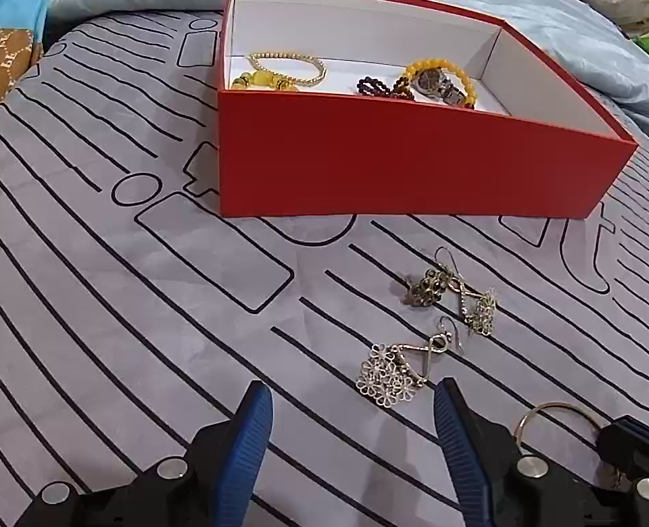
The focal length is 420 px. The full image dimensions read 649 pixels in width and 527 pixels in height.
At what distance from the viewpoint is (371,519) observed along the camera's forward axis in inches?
4.71

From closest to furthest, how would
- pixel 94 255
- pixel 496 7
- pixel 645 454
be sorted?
pixel 645 454, pixel 94 255, pixel 496 7

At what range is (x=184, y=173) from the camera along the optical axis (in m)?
0.203

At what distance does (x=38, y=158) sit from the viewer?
19.4 cm

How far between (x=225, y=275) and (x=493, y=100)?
27.8cm

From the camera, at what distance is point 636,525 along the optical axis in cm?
4.9

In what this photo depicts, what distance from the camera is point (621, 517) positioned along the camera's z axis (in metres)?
0.056

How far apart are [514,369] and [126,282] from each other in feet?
0.556

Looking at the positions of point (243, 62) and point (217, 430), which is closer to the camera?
point (217, 430)

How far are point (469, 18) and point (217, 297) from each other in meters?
0.300

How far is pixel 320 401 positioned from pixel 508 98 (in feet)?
0.964

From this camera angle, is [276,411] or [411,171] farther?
[411,171]

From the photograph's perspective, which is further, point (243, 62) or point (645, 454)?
point (243, 62)

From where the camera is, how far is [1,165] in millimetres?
187

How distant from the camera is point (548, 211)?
223 millimetres

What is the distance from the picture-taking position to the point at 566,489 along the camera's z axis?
62mm

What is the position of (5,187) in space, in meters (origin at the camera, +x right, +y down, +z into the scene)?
(-0.177, -0.043, 0.177)

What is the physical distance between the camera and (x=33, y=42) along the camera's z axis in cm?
29.3

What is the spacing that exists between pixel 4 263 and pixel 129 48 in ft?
0.741

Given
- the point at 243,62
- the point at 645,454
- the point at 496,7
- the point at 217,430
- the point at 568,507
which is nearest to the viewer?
the point at 568,507

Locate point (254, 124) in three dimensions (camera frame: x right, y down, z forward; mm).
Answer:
(-27, -53, 150)

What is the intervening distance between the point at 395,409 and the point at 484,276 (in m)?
0.084

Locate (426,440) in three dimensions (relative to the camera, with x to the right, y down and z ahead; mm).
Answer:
(37, 65, 141)
